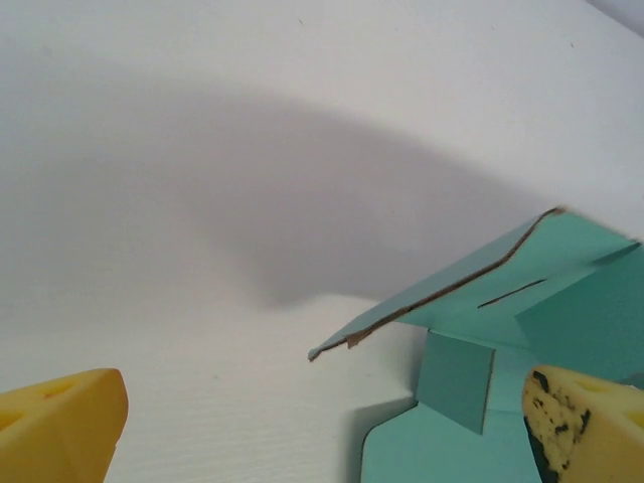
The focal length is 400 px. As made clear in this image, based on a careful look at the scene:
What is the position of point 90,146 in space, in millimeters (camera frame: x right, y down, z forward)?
(-95, -40, 163)

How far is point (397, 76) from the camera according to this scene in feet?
0.867

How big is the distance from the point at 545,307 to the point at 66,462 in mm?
171

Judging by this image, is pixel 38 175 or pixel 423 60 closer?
pixel 38 175

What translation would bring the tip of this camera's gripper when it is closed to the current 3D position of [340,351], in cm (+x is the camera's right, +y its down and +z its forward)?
(0.9, 2.0, 10.3)

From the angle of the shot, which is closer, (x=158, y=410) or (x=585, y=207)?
(x=158, y=410)

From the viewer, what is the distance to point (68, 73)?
16.6 centimetres

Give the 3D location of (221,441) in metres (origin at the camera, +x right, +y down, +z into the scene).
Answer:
(-0.040, 0.082, 0.161)

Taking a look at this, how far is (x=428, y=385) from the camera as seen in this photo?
0.202m

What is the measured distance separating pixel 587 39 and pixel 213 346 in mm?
499

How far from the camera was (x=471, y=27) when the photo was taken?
1.053ft

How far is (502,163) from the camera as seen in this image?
11.72 inches

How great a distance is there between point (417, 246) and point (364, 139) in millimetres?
71

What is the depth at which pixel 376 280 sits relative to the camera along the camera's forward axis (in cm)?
21.7

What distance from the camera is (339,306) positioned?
0.663 ft

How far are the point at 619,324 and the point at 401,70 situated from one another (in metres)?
0.200

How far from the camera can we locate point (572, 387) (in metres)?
0.077

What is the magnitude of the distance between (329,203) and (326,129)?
0.045 metres

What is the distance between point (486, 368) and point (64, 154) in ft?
0.645

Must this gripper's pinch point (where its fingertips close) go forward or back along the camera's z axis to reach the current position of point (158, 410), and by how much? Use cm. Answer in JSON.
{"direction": "forward", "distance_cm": 6.0}

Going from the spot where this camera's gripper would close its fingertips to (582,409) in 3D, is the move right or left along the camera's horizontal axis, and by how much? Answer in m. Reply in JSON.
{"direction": "right", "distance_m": 0.047}

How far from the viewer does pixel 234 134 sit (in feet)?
0.644

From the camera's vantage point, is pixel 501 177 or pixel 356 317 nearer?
pixel 356 317

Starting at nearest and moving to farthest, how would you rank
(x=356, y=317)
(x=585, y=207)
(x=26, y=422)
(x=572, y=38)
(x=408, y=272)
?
1. (x=26, y=422)
2. (x=356, y=317)
3. (x=408, y=272)
4. (x=585, y=207)
5. (x=572, y=38)

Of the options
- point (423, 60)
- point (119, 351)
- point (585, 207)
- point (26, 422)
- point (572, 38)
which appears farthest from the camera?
point (572, 38)

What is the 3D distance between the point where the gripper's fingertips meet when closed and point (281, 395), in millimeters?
93

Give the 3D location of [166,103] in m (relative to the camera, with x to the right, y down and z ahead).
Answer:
(-0.071, -0.065, 0.183)
